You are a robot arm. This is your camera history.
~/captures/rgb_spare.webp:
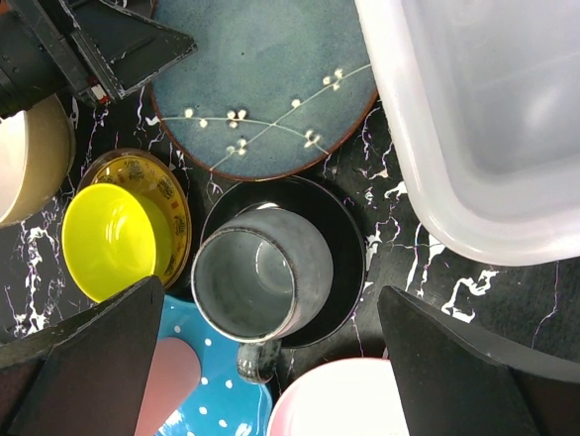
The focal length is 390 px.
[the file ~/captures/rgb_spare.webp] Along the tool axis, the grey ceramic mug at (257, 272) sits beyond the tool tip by 4.8 inches.
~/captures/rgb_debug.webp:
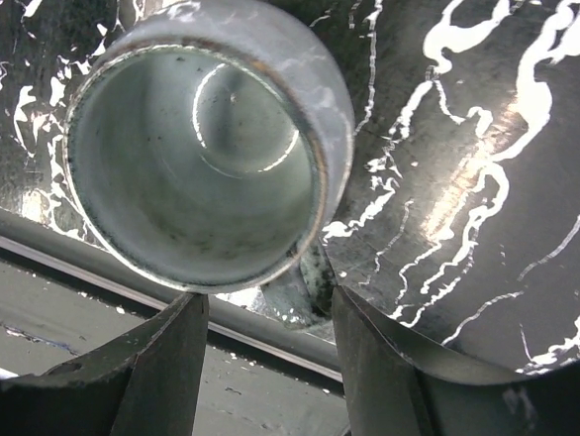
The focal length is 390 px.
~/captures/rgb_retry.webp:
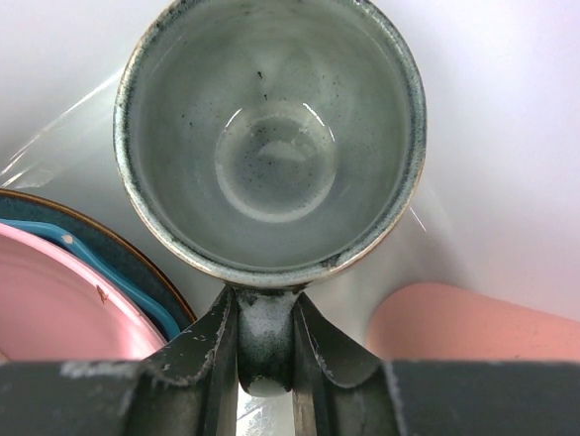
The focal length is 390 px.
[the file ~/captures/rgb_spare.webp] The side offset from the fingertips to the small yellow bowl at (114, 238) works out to 6.2 inches left.
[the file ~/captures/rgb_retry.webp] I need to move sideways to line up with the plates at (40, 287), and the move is 3.5 inches left.
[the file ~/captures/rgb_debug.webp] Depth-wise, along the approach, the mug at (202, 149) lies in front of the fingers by 3.3 inches.
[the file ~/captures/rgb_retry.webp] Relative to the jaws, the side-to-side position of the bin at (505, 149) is 4.6 inches right.
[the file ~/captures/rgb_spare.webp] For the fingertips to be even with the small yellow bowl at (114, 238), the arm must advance 7.0 inches.
